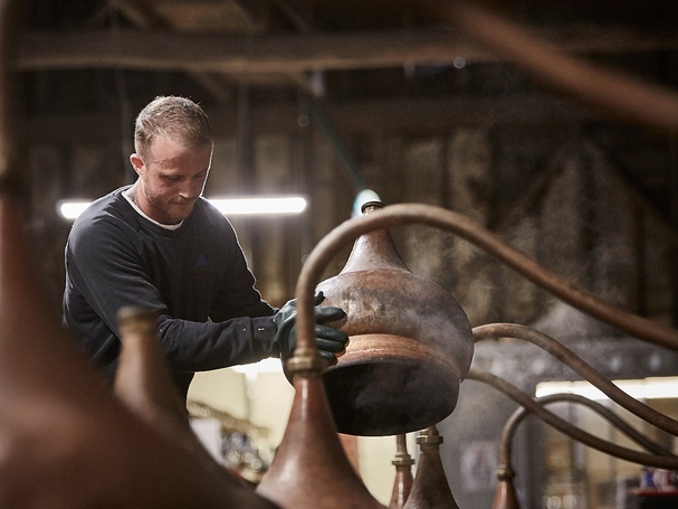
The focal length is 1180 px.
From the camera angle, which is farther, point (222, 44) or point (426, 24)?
point (426, 24)

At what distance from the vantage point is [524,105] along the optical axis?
12.3 meters

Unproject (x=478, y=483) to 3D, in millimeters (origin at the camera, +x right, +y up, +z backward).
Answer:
(1319, -2164, -11212)

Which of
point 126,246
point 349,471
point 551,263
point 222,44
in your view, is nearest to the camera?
point 349,471

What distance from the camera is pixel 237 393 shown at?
12.8 m

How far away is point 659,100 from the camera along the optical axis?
911mm

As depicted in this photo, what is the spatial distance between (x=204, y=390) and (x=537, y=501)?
372 cm

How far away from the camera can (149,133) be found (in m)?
2.50

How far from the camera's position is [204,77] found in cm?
1124

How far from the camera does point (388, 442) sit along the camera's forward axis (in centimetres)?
1120

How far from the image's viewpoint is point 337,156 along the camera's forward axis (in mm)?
12407

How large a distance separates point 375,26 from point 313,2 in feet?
5.46

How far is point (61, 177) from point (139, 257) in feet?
35.2

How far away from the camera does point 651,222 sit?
1203cm

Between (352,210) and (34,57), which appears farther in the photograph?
(352,210)

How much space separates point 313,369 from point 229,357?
0.77 metres

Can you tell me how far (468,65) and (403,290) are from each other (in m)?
10.9

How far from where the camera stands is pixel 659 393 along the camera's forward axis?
519 inches

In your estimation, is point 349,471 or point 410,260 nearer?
point 349,471

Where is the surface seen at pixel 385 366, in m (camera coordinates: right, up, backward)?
(0.07, -0.17, -1.80)

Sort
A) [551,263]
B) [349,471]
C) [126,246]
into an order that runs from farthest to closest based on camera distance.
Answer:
[551,263] > [126,246] > [349,471]

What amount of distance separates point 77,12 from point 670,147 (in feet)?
20.7

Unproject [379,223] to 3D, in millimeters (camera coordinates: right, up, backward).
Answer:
(44, 34, -1301)
